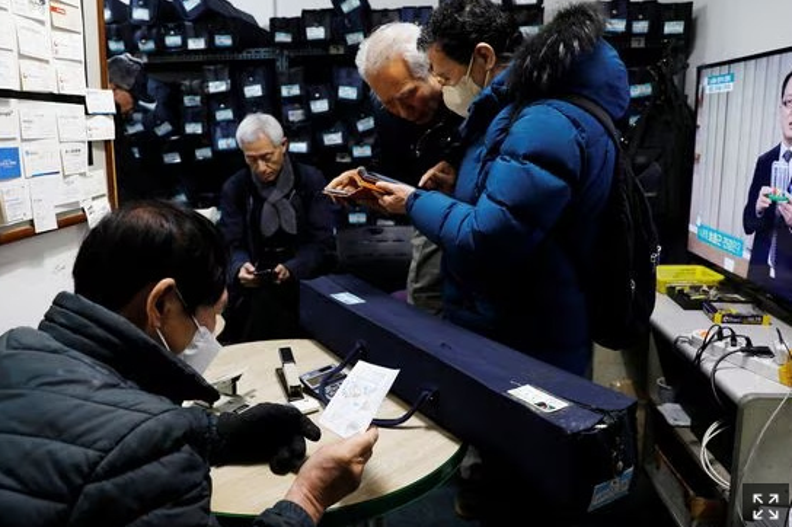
Q1. depth check: the surface at column 184, row 22 beyond the elderly man wearing face mask at column 520, row 173? Write 1 for yes and 0 for no.
A1. 1

Q2. depth check: the black backpack at column 622, row 252 beyond the white face mask at column 197, row 344? Write 1 for yes and 0 for no.
A2. 1

Q3. depth check: the gray scarf at column 277, row 201 beyond the long black case at column 481, row 389? Write 1 for yes and 0 for no.
A3. 1

Q4. depth check: the surface at column 444, row 42 beyond the surface at column 176, row 306? Write 1 for yes and 0 for no.
A4. 1

